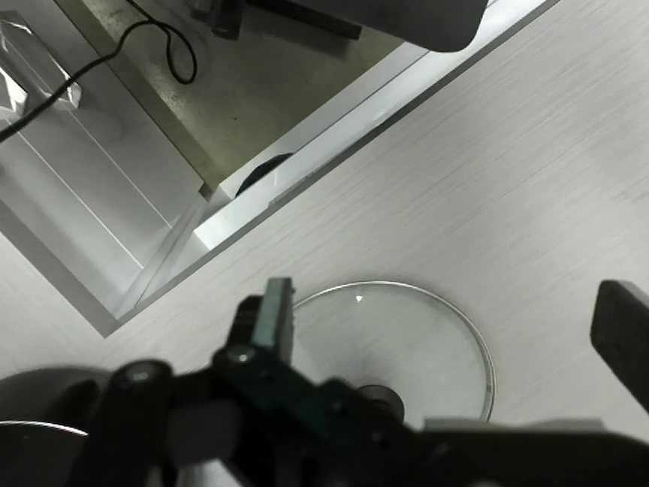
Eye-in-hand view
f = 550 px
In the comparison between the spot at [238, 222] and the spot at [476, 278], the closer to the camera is the spot at [476, 278].
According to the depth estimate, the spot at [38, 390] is 46.3 centimeters from the camera.
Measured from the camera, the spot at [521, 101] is 46.8 centimeters away.
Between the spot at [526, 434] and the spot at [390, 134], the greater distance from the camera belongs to the spot at [390, 134].
